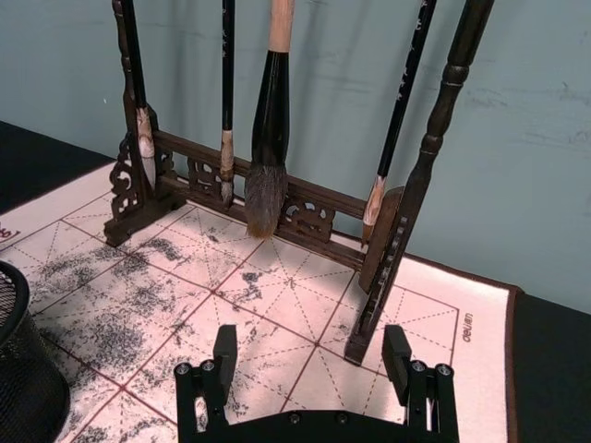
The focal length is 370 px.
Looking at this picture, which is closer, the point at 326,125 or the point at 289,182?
the point at 289,182

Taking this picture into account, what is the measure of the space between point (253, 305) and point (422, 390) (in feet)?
0.665

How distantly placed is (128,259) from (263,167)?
179mm

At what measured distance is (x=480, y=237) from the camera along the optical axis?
0.359m

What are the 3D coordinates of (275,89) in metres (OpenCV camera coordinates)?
(-0.011, -0.082, 0.227)

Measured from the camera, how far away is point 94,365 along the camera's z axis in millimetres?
255

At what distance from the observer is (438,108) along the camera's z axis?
20.7 cm

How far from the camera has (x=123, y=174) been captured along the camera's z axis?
1.442 ft

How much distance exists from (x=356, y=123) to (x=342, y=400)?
0.246 meters

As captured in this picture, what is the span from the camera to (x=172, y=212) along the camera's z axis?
413 millimetres

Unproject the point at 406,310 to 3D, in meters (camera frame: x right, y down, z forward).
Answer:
(0.102, 0.080, 0.326)

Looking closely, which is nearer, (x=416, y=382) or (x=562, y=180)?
(x=416, y=382)

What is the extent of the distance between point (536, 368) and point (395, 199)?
18.6cm

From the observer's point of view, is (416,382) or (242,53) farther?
(242,53)

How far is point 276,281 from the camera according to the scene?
34.1 cm

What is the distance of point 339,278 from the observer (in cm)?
35.3

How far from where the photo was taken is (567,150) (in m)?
0.296
